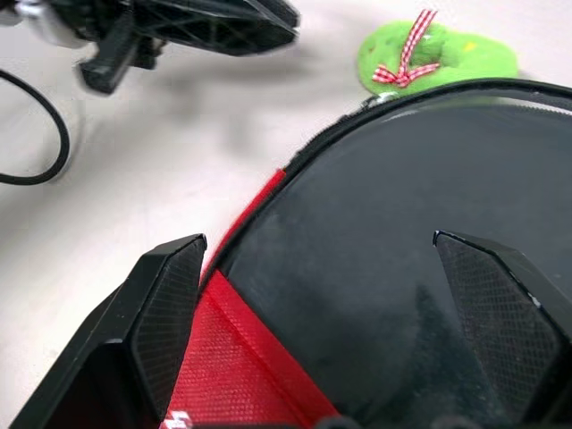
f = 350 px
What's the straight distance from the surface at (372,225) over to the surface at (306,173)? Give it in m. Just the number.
0.043
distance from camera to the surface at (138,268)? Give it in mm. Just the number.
76
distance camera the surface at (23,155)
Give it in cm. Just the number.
24.1
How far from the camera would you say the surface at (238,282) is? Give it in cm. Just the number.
14.9
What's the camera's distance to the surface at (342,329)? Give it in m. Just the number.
0.124
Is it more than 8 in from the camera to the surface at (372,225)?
No
